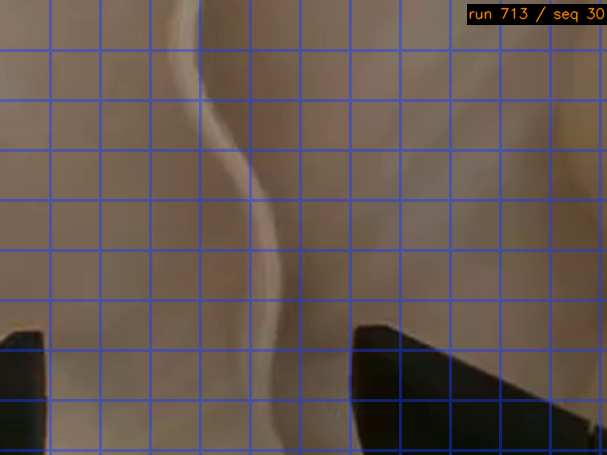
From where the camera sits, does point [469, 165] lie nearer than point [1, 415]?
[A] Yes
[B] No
[B] No

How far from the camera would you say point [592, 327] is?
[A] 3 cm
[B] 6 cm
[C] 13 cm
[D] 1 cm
[C] 13 cm

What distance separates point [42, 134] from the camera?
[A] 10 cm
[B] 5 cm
[A] 10 cm

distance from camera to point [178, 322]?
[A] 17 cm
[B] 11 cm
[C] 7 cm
[B] 11 cm

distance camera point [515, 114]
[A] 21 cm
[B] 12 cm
[B] 12 cm

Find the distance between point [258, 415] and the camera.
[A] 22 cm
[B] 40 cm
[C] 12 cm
[C] 12 cm

